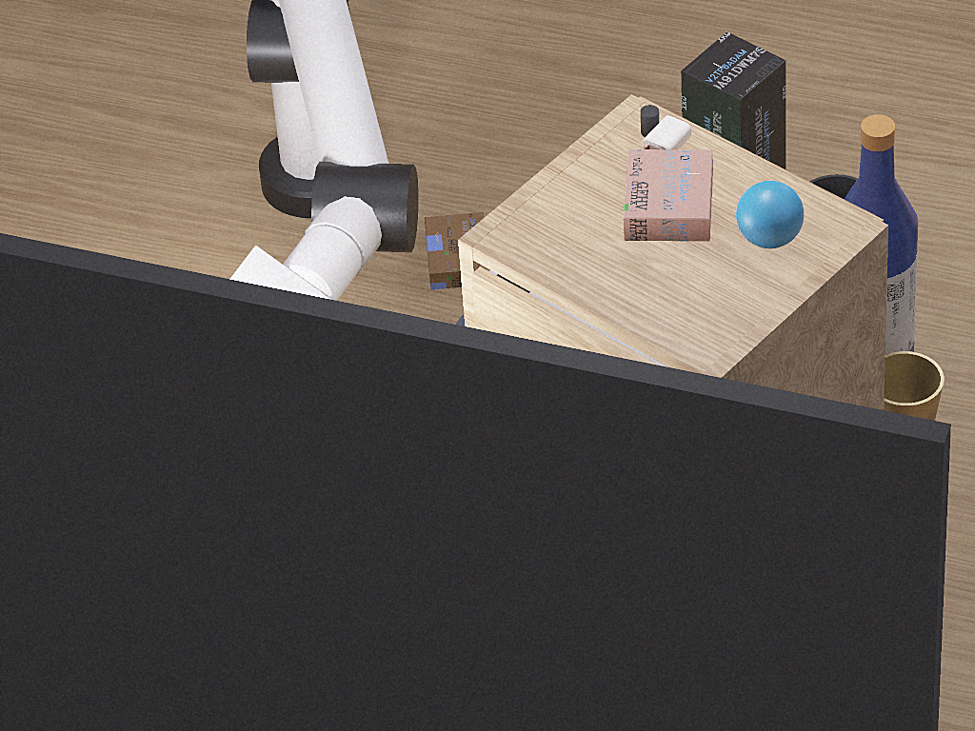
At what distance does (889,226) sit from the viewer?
11.630ft

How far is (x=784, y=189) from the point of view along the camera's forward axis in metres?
3.295

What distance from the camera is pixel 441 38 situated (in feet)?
13.386

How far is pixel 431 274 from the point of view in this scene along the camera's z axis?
3.801 meters

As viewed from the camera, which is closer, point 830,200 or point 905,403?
point 830,200

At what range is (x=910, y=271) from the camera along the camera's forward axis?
3592 millimetres

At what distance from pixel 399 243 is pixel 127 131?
0.473 metres

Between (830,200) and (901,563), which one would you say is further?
(830,200)

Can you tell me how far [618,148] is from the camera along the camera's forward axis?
3.423 m

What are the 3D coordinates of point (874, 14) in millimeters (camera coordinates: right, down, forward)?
(397, -360, 4071)

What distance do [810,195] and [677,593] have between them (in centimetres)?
46.8

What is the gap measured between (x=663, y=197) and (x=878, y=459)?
0.526 meters

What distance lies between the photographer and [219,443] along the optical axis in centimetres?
310.7

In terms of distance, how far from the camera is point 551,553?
10.063ft

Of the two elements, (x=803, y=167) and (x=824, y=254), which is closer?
(x=824, y=254)

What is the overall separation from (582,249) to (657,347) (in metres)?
0.134

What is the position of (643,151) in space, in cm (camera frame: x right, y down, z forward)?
(13.2, -18.2, 337.9)
